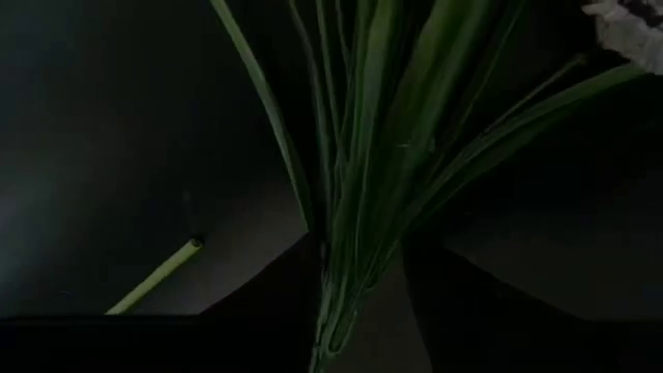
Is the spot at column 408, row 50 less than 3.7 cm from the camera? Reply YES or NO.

NO

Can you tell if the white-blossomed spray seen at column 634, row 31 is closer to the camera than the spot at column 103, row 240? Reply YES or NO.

YES

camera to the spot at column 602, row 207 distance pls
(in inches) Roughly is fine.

3

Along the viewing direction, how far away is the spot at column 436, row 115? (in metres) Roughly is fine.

0.08

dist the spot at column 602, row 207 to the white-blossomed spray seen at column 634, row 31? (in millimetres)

40

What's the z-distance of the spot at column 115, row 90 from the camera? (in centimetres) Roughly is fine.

10

